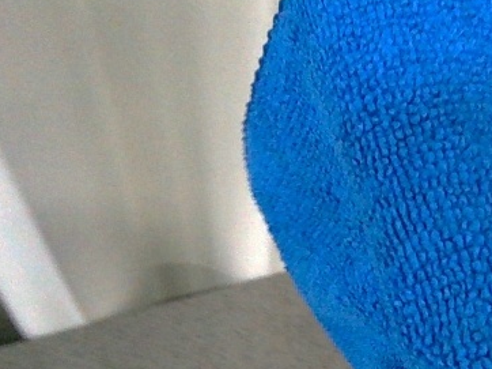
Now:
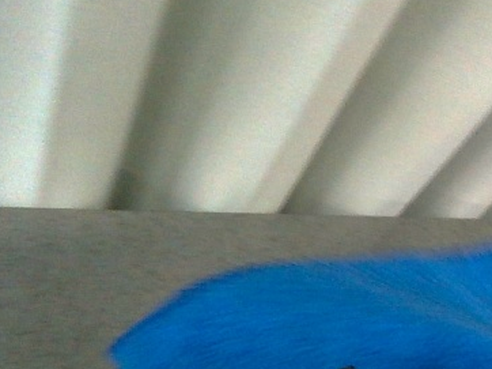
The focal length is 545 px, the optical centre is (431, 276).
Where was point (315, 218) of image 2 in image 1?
hidden
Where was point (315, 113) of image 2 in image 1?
hidden
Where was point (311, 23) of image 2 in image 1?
hidden
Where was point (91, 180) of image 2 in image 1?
hidden
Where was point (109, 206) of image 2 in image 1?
hidden
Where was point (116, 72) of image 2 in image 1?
hidden
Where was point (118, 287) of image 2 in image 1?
hidden
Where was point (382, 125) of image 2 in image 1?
out of view
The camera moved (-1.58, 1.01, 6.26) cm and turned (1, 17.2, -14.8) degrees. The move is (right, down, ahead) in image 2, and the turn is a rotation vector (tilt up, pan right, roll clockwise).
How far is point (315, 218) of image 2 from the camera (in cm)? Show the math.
In image 1: hidden, so can't triangulate
Depth ≈ 56.5 cm
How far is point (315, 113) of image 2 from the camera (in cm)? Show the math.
In image 1: hidden, so can't triangulate
Depth ≈ 42.5 cm
